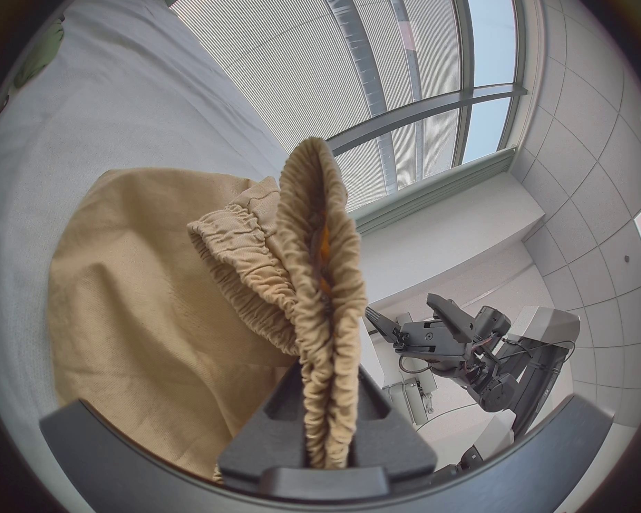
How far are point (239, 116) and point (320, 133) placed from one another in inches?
32.49

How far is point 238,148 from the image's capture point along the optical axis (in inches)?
16.33

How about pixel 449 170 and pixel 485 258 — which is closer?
pixel 449 170

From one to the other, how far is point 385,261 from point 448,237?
78.8cm

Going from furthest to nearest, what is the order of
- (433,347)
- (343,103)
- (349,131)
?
1. (349,131)
2. (343,103)
3. (433,347)

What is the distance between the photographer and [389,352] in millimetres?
2216

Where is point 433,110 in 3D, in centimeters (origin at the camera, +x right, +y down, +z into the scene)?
(87.0, -113.9, 100.0)

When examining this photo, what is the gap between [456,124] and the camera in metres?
1.19

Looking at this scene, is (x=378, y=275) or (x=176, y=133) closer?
(x=176, y=133)

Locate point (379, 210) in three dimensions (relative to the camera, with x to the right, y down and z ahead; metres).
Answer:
(0.604, -0.472, 1.743)

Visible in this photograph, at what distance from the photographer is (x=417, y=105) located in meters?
1.04

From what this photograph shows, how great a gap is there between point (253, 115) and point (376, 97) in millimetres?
916

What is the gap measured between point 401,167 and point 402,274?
1091mm

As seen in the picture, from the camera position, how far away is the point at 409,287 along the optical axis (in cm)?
175.9

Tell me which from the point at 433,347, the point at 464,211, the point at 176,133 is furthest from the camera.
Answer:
the point at 464,211

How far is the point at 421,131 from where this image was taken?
1213mm

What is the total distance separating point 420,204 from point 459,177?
0.56 metres

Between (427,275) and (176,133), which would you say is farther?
(427,275)

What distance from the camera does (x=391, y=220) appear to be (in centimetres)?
192.1

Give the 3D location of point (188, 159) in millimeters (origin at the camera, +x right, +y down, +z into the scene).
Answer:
(-214, -157, 228)

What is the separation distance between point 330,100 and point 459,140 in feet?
4.80

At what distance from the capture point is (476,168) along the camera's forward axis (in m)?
1.50

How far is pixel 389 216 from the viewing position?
6.112ft
